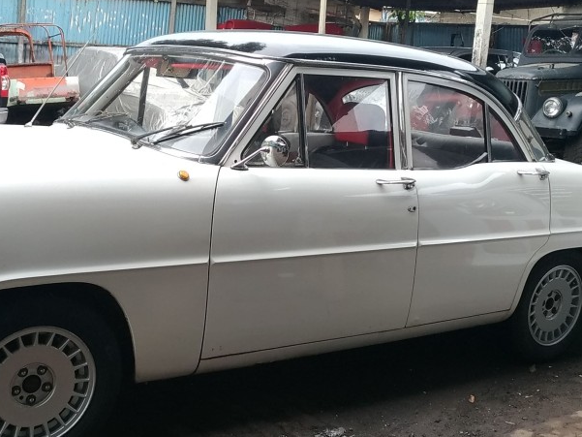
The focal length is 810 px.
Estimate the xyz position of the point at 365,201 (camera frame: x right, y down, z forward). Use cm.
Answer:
(35, -8, 391)

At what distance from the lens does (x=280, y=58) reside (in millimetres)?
3799

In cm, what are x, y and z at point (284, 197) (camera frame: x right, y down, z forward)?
(-3, -9, 361)

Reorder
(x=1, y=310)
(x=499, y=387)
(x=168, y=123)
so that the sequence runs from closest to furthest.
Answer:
1. (x=1, y=310)
2. (x=168, y=123)
3. (x=499, y=387)

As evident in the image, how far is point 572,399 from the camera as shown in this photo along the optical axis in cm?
472

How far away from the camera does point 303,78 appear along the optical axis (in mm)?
3854

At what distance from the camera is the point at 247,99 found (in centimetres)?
370

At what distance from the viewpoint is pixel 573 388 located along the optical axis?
4.88 meters

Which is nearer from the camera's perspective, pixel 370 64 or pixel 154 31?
pixel 370 64

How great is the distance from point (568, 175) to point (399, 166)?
1.26m

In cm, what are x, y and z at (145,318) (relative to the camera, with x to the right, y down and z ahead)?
(-60, 41, 330)

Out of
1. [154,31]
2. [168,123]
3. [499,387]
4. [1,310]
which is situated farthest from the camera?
[154,31]

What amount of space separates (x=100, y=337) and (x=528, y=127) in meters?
2.89

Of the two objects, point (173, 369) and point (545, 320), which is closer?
point (173, 369)

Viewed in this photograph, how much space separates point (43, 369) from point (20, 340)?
16 cm

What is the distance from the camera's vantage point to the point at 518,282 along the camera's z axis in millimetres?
4719

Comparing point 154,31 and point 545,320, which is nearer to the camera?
point 545,320

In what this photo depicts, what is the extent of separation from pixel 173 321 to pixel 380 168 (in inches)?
53.2

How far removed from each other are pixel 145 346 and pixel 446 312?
1783 millimetres

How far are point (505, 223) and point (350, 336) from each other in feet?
3.73

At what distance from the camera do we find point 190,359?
3495 mm

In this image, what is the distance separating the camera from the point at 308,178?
3.74 metres

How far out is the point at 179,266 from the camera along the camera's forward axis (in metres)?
3.33
